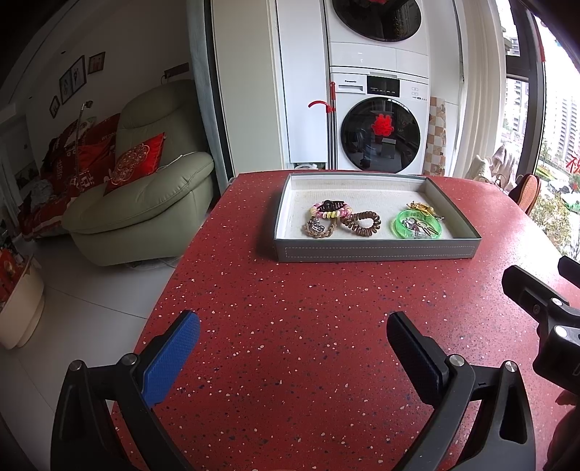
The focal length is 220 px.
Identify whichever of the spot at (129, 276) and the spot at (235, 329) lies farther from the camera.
The spot at (129, 276).
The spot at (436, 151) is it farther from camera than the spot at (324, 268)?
Yes.
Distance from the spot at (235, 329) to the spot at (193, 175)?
Roughly 0.79 m.
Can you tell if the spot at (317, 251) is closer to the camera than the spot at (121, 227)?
Yes.
